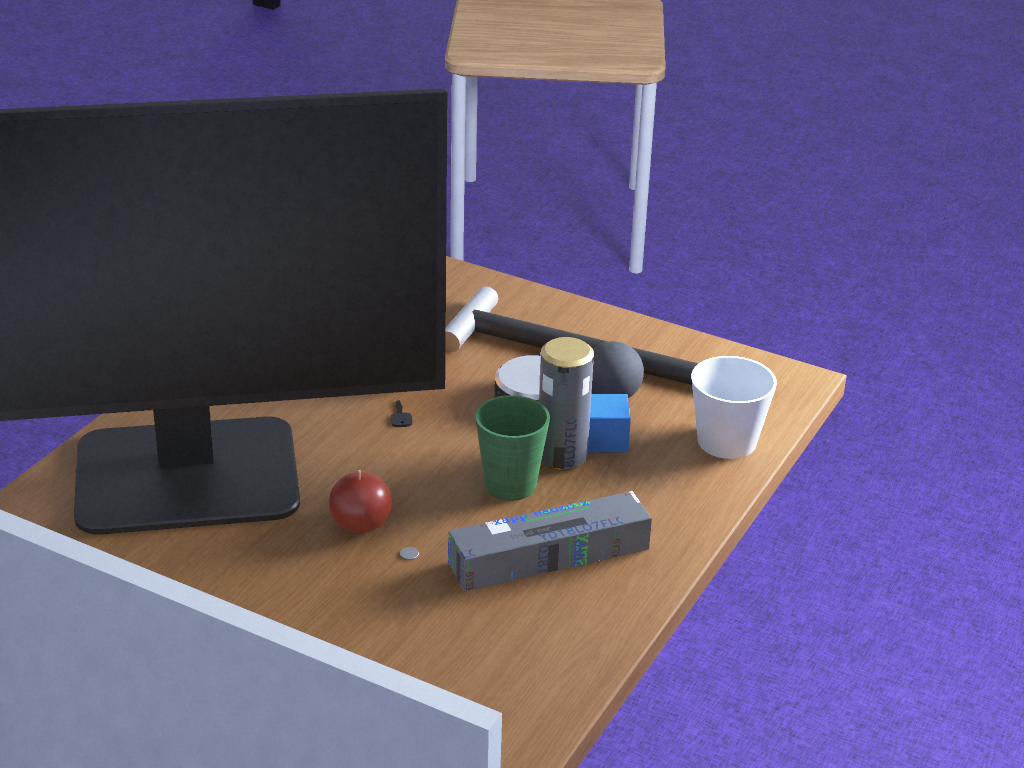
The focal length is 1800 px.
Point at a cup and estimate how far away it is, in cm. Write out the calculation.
Pixel: (731, 404)
Endpoints: (734, 356), (734, 458)
Size in pixels = 458 - 356 = 102 px
True size ~ 10.9 cm
Depth = focal length * true size / size in pixels = 1800 * 10.9 / 102 = 192.4 cm
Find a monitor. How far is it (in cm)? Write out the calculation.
Pixel: (216, 284)
Endpoints: (216, 99), (235, 522)
Size in pixels = sqrt((235 - 216)**2 + (522 - 99)**2) = 423 px
True size ~ 42.0 cm
Depth = focal length * true size / size in pixels = 1800 * 42.0 / 423 = 178.7 cm
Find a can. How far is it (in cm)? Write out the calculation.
Pixel: (566, 401)
Endpoints: (562, 469), (567, 337)
Size in pixels = sqrt((567 - 562)**2 + (469 - 337)**2) = 132 px
True size ~ 14.0 cm
Depth = focal length * true size / size in pixels = 1800 * 14.0 / 132 = 190.9 cm
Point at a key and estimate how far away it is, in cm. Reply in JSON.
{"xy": [401, 417], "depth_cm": 192.0}
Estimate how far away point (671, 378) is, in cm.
199.0
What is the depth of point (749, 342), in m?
3.585
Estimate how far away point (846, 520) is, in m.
3.111
